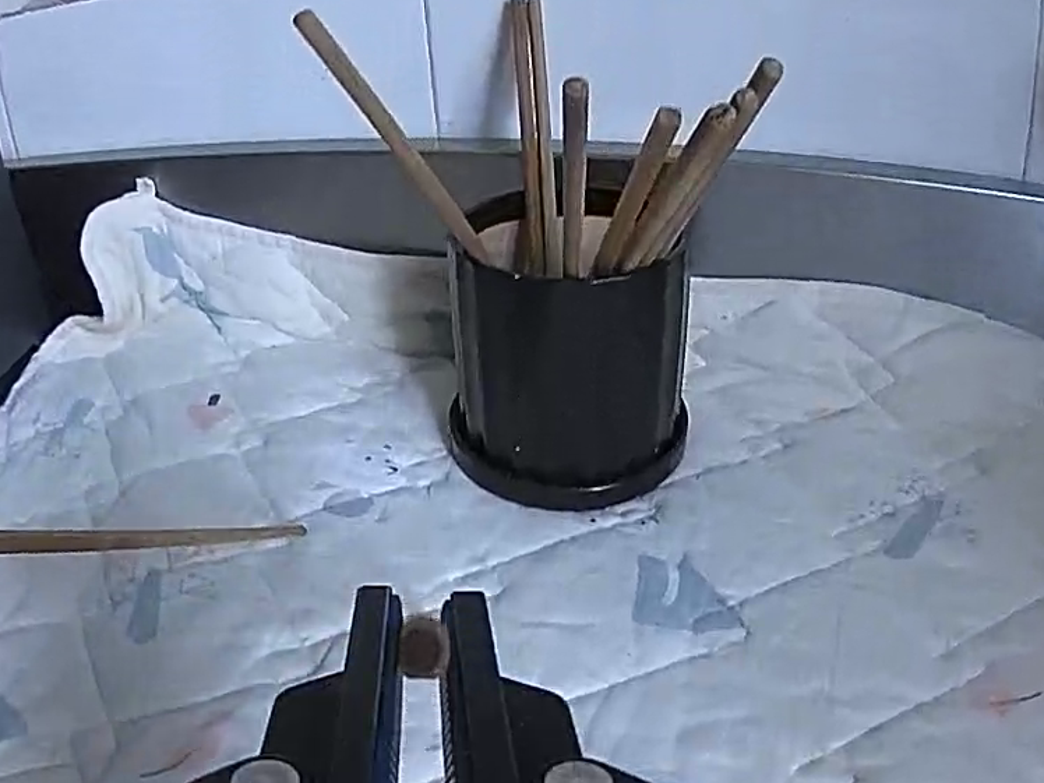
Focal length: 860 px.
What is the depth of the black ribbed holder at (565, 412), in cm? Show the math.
Physical size ≈ 9.7 cm
Opposite edges: (458, 376), (683, 376)
Size in the image = 683 − 458 = 225 px
Distance from the camera = focal length × physical size ÷ size in the image = 860 × 9.7 ÷ 225 = 37.1 cm
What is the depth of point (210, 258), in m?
0.518
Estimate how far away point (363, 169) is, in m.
0.468
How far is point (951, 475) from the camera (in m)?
0.345
